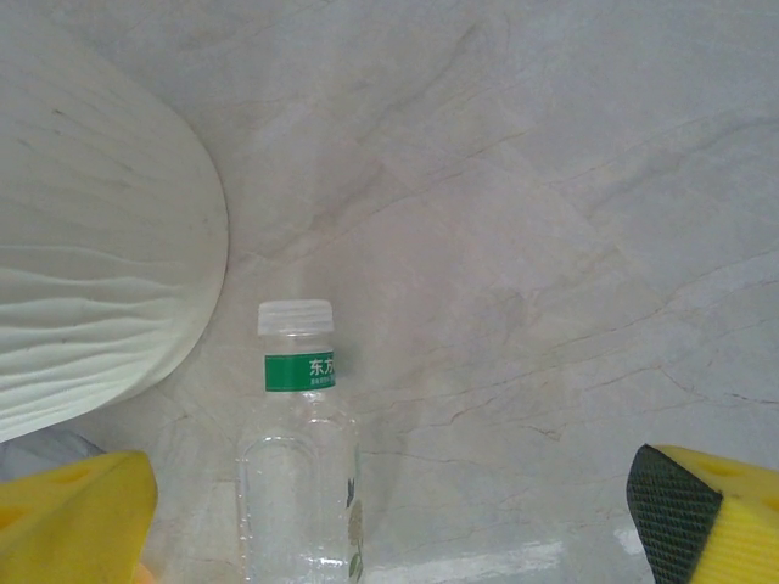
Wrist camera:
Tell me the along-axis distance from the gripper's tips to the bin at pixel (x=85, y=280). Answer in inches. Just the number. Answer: 3.8
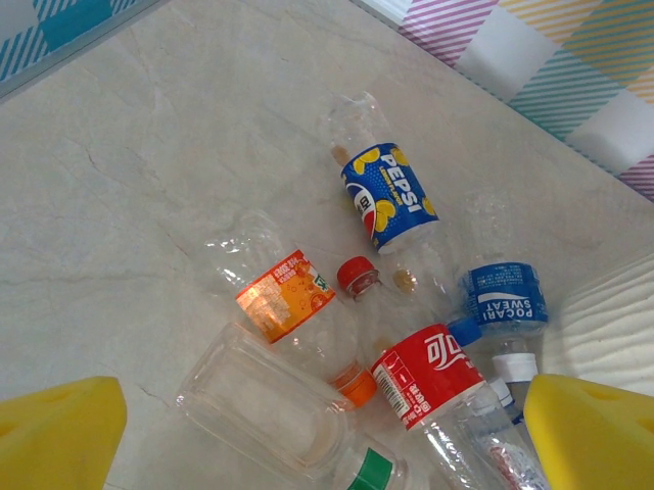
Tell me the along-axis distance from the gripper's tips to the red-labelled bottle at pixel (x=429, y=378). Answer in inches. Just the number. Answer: 4.7
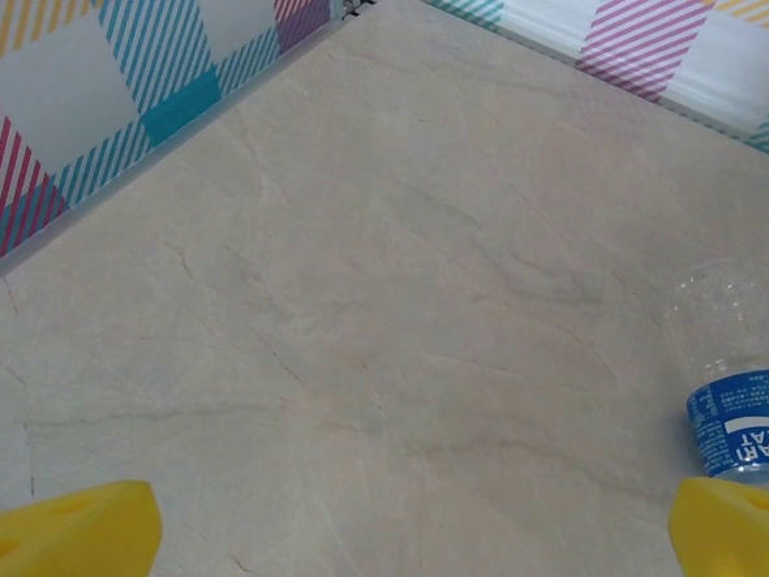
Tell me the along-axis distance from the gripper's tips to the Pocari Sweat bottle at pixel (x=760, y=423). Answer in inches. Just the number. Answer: 5.1
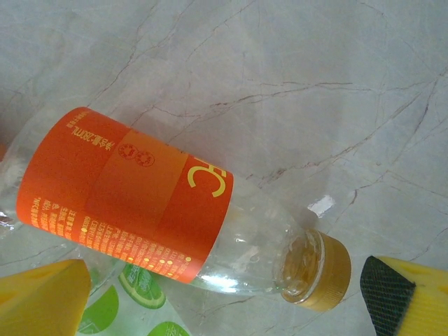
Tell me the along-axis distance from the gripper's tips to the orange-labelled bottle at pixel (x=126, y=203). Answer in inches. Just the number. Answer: 0.8
